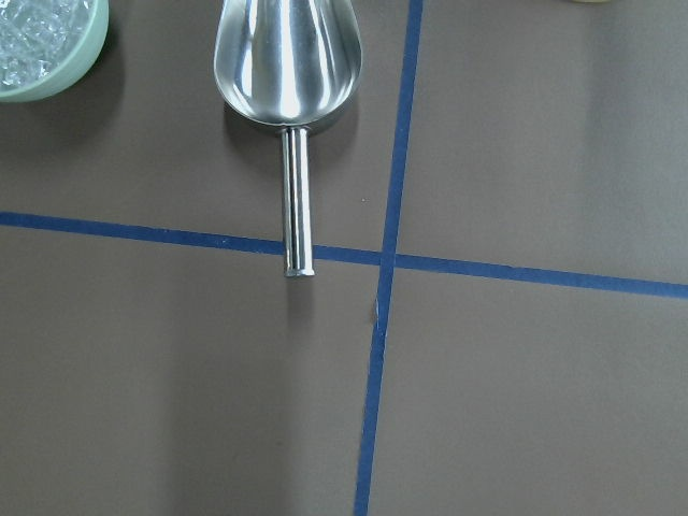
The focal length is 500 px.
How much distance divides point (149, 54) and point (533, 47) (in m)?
0.279

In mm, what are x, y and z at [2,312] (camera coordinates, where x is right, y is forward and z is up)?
(-245, 354, -40)

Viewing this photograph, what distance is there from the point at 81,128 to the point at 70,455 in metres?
0.234

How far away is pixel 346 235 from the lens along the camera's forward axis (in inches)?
14.03

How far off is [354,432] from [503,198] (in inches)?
7.80

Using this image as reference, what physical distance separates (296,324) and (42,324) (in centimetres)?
18.1

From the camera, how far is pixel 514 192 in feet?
1.171

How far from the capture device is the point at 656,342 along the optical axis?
35.4 cm

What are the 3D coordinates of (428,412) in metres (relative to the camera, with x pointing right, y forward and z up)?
(0.059, 0.352, -0.110)

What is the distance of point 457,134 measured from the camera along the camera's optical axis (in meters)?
0.359

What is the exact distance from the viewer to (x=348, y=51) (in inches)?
13.06

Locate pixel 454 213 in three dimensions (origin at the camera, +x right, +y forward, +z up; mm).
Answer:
(78, 357, 31)

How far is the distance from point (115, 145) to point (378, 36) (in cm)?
20.6

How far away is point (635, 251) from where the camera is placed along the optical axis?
14.01 inches

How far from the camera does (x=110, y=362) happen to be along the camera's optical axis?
0.353m

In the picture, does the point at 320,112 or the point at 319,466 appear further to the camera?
the point at 319,466

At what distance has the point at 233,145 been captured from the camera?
35.9 cm

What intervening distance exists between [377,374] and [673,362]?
0.211 m

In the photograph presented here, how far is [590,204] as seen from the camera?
35.7 centimetres
